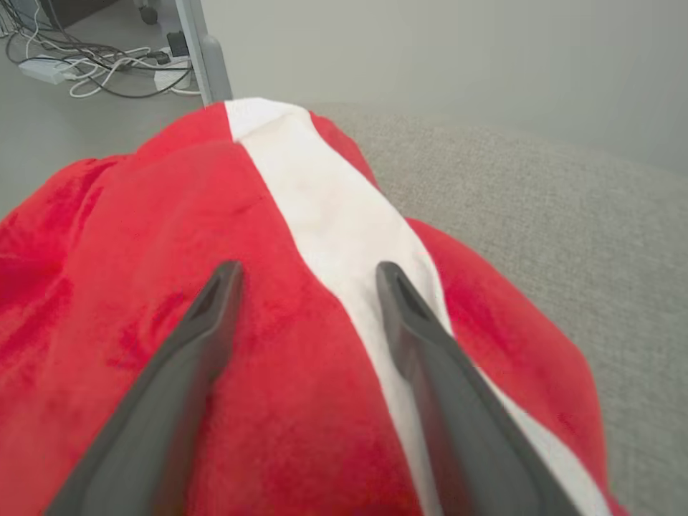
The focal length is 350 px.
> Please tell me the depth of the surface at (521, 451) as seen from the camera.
59 mm
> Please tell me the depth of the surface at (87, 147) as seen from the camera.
818 mm
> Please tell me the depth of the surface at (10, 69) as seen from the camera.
1082 mm
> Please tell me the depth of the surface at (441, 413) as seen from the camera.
66 mm
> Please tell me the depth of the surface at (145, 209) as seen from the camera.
120 mm
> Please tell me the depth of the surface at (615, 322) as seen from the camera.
123 mm
